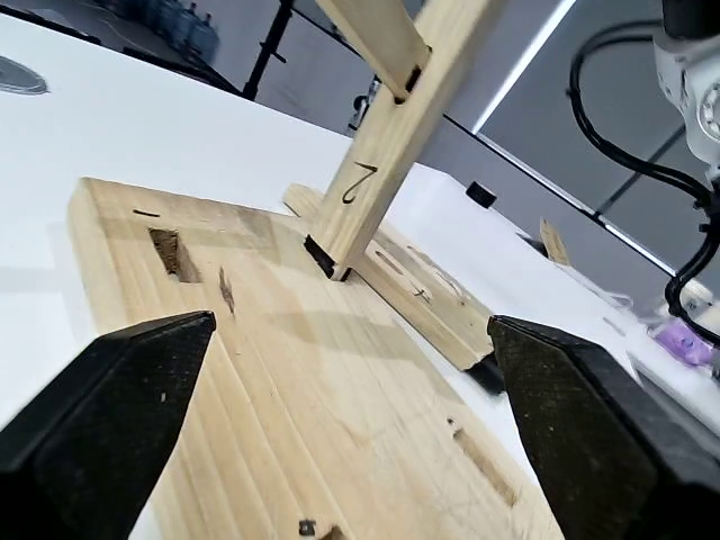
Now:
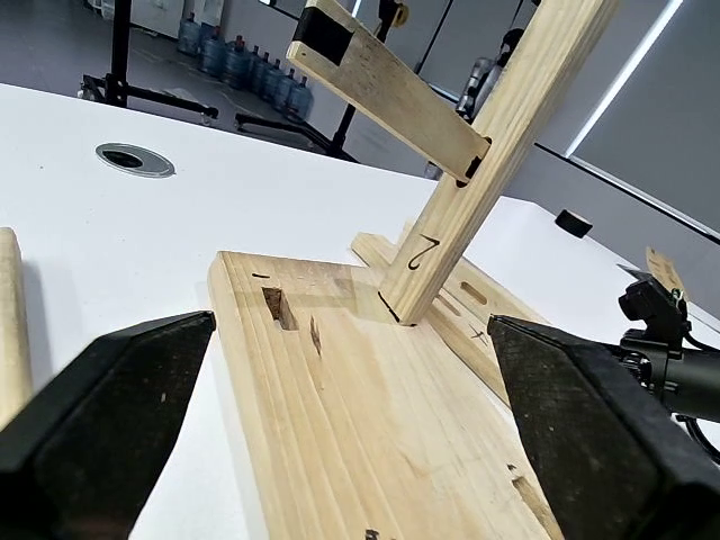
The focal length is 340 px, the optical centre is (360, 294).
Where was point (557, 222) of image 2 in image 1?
[467, 192]
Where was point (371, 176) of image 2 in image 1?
[293, 126]
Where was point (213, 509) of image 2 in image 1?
hidden
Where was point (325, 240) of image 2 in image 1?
[247, 187]
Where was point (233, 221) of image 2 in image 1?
[130, 154]
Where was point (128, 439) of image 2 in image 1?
on the gripper
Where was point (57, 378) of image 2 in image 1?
on the gripper
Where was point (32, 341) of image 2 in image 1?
out of view
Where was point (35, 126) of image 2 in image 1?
out of view
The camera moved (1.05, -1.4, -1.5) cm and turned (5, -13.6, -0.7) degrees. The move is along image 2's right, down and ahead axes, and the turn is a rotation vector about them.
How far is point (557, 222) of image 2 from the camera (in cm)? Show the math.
In image 1: (467, 192)
Lens distortion: small
Without the rotation = (467, 192) rotated by (-5, 13.6, 0.7) degrees = (562, 216)
Disparity in y = 216 - 222 = -6 px, too small to triangulate
Depth ~ 109.5 cm
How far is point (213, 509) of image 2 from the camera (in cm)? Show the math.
In image 1: hidden, so can't triangulate
Depth ~ 12.9 cm
